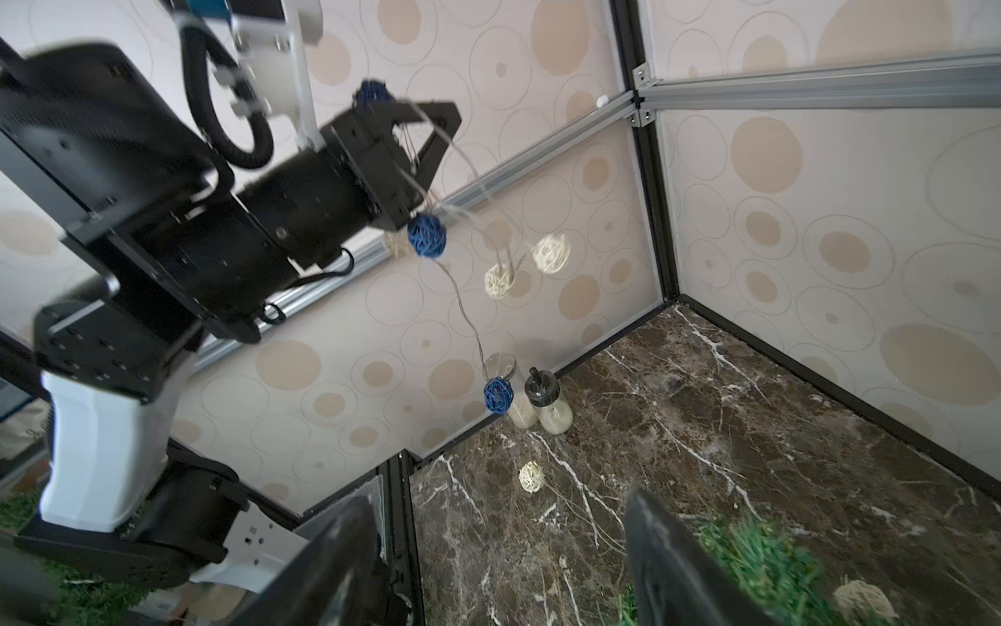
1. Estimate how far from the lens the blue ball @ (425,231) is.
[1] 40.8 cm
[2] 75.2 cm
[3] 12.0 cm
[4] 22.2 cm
[4] 22.2 cm
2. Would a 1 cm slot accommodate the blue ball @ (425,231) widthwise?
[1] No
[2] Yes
[1] No
